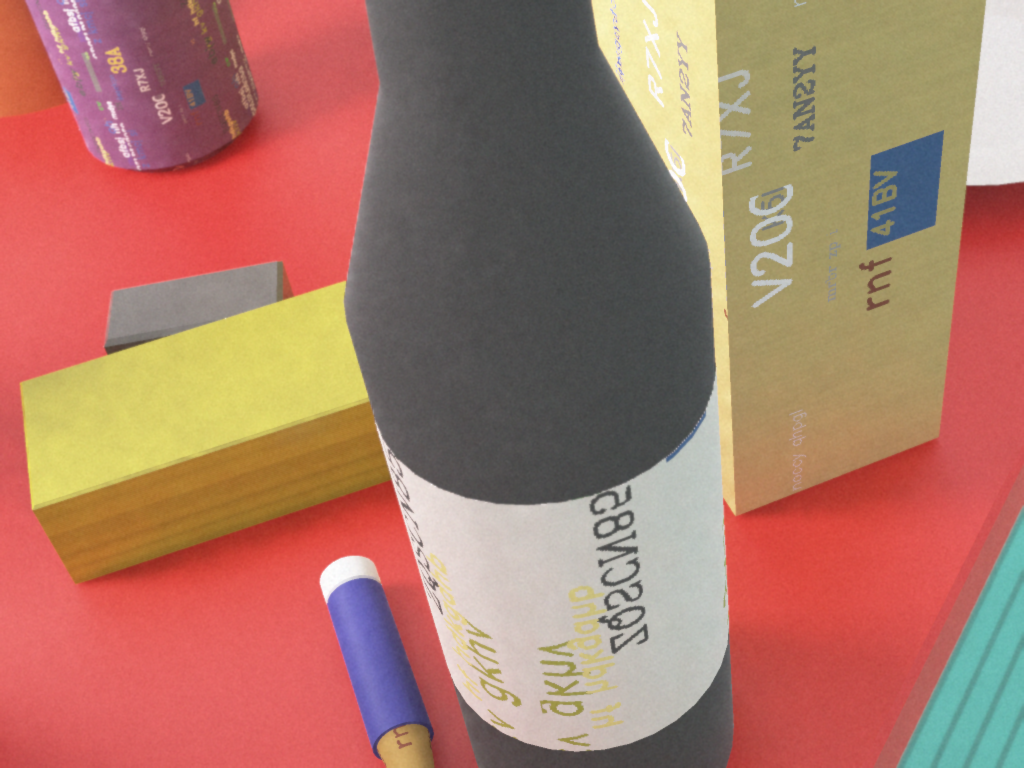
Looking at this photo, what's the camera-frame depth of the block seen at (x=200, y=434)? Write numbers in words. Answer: Thirty-seven centimetres
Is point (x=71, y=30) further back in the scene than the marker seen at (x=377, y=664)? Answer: Yes
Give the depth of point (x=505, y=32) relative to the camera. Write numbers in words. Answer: Eighteen centimetres
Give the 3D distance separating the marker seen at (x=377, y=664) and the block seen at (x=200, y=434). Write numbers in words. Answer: Eight centimetres
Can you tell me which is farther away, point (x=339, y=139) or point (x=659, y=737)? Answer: Point (x=339, y=139)
